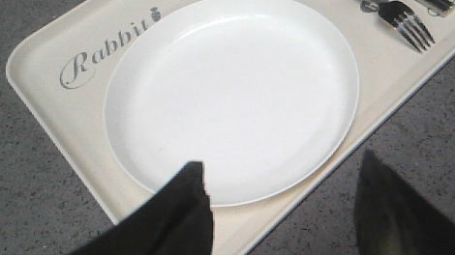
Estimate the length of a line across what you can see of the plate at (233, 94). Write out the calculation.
True span ≈ 18.2 cm
Opposite edges: (117, 66), (348, 128)
Span in the image = sqrt((348 - 117)^2 + (128 - 66)^2) = 239 px
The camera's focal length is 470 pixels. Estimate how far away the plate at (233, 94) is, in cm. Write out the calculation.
Distance = focal length * true span / span in the image = 470 * 18.2 / 239 = 35.8 cm
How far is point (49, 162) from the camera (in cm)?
34.6
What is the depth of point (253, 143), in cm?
33.3
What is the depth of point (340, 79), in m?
0.352
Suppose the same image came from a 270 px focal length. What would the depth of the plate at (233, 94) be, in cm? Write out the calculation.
Distance = focal length * true span / span in the image = 270 * 18.2 / 239 = 20.6 cm
